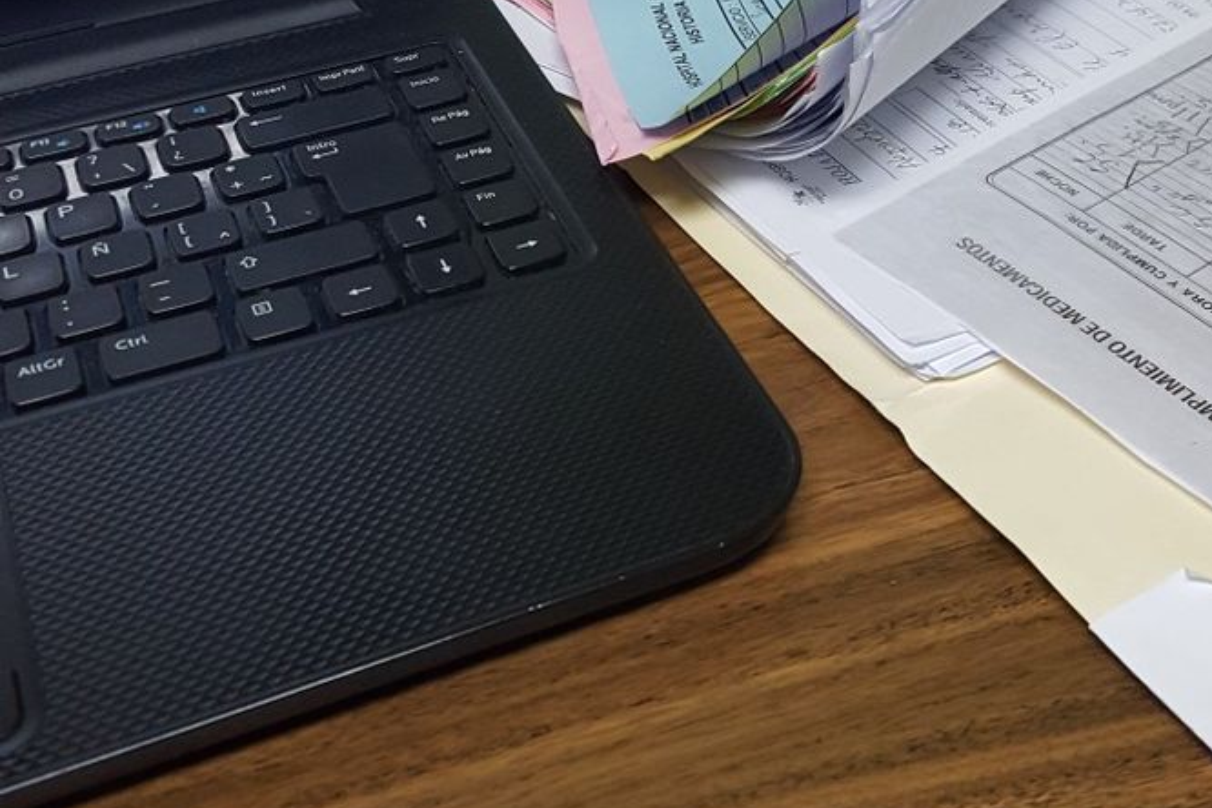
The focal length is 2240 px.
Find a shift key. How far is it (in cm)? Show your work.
Position in the image: (303, 257)
Endpoints: (230, 275), (373, 241)
Size in pixels = √((373 − 230)² + (275 − 241)²) = 147 px
Real size ≈ 3.8 cm
Depth = focal length × real size / size in pixels = 2240 × 3.8 / 147 = 57.9 cm
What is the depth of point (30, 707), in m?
0.487
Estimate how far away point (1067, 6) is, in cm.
68.1
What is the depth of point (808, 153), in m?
0.621
